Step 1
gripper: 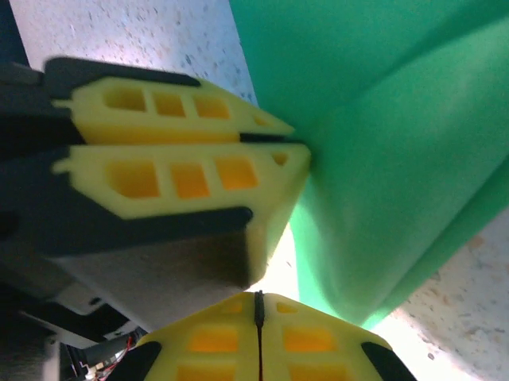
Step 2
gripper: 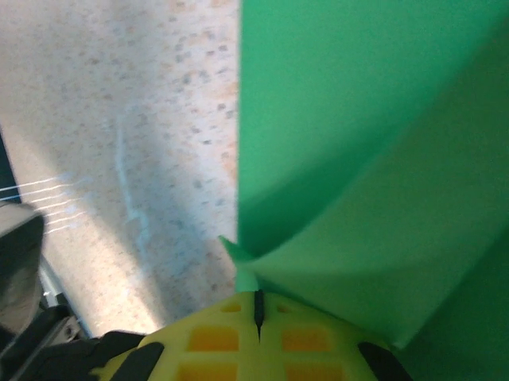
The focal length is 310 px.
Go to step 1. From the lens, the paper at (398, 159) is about 74 millimeters away.
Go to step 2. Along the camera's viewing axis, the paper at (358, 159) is 63 millimeters out.
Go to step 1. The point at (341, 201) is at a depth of 90 millimeters.
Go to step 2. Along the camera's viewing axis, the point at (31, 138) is 321 millimeters out.
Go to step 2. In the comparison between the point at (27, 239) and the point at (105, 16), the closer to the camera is the point at (27, 239).
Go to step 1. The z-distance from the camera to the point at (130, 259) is 55 millimeters.
